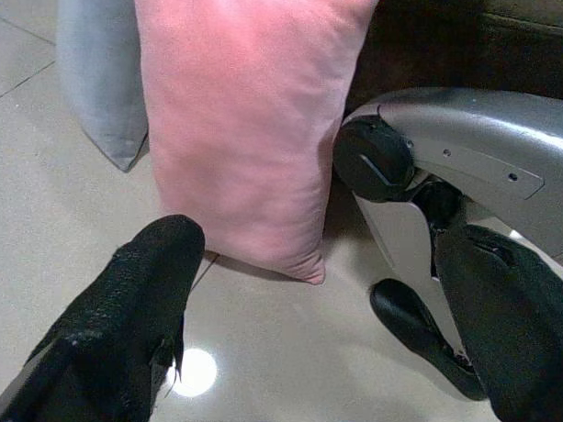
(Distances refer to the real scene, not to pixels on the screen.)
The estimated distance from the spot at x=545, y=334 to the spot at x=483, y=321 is 1.6 centimetres.
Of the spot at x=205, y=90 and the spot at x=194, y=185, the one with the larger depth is the spot at x=194, y=185.
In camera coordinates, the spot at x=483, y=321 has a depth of 8.1 centimetres.
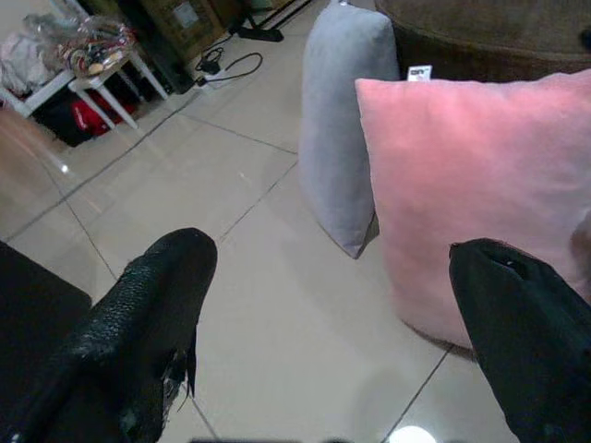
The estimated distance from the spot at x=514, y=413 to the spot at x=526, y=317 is 2.3 centimetres.
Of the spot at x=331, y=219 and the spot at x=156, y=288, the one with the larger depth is the spot at x=331, y=219.
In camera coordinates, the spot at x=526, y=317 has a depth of 7.2 centimetres.
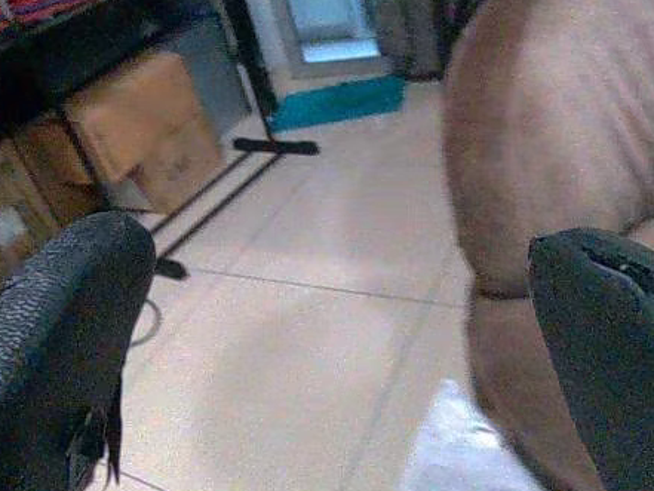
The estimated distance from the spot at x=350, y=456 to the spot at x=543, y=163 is 63.0 centimetres.
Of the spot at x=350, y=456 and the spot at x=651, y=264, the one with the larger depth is the spot at x=350, y=456.
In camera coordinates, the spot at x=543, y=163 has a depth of 67.3 centimetres.
